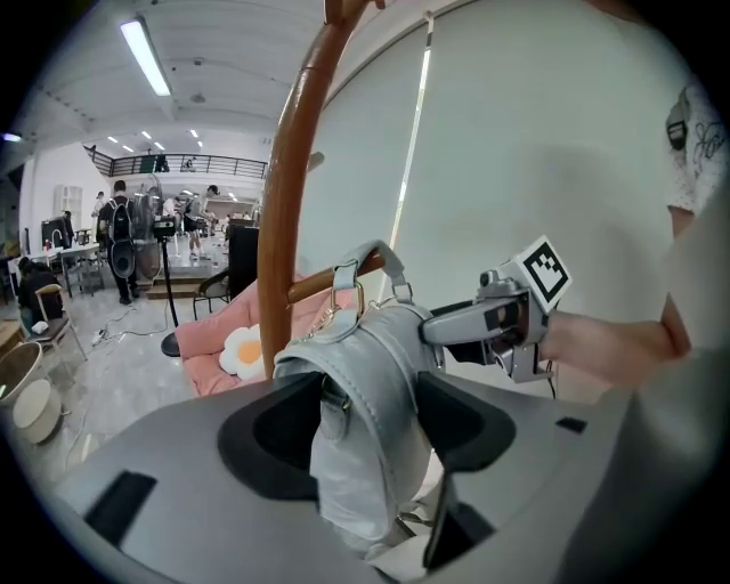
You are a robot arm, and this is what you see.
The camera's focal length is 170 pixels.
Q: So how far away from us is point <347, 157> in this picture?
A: 95.5 cm.
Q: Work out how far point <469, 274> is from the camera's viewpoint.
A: 46.3 cm.
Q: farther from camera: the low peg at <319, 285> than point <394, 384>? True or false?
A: True.
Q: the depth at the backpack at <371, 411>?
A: 7.5 cm.
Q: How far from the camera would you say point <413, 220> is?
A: 60.5 cm.
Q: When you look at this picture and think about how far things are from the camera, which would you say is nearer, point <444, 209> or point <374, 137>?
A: Point <444, 209>.
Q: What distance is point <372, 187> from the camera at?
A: 78.2 cm.
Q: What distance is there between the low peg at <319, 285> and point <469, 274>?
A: 46.5 cm.
